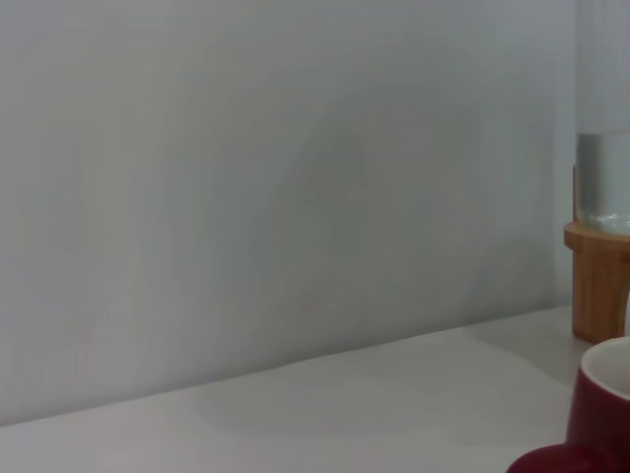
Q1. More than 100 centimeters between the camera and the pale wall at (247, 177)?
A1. No

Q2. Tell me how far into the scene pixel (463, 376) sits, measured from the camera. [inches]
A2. Roughly 17.1 inches

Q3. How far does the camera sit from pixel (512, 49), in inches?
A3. Roughly 21.0 inches

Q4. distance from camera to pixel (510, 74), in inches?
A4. Roughly 21.1 inches

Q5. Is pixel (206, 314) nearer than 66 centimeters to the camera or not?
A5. Yes

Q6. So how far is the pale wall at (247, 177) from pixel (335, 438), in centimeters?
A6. Roughly 19.8 centimeters

